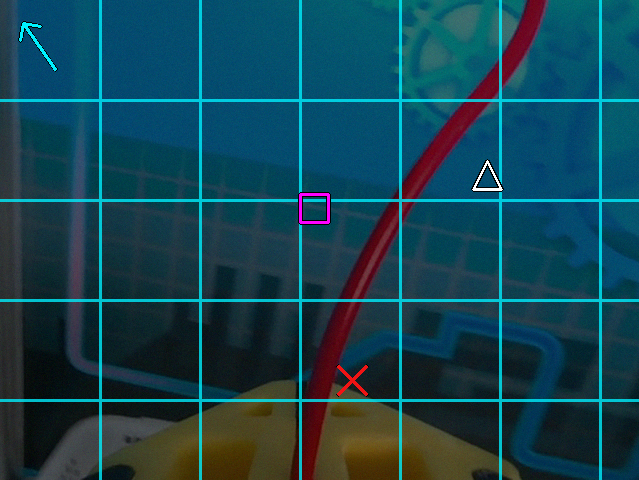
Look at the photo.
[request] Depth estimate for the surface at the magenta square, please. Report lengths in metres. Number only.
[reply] 0.471
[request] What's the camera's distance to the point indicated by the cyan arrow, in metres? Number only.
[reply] 0.429
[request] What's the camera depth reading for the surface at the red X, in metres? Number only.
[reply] 0.526
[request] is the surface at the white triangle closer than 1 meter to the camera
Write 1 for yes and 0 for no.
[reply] 1
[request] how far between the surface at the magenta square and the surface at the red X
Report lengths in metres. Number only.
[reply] 0.182
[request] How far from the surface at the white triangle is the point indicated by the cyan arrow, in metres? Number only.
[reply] 0.423
